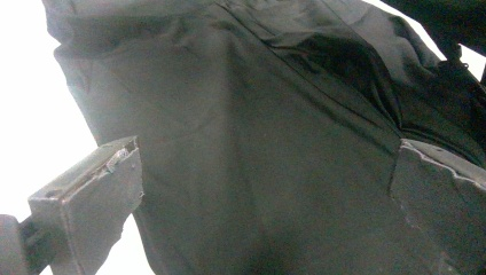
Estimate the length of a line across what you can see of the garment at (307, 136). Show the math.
Real size ≈ 30.1 cm
Opposite edges: (95, 136), (480, 136)
Size in pixels = 480 − 95 = 385 px
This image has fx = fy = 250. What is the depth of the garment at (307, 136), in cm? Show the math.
Depth = focal length × real size ÷ size in pixels = 250 × 30.1 ÷ 385 = 19.5 cm
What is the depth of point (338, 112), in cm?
20.1
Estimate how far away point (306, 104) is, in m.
0.21
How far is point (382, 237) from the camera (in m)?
0.15
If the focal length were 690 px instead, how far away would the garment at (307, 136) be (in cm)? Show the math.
Depth = focal length × real size ÷ size in pixels = 690 × 30.1 ÷ 385 = 53.9 cm
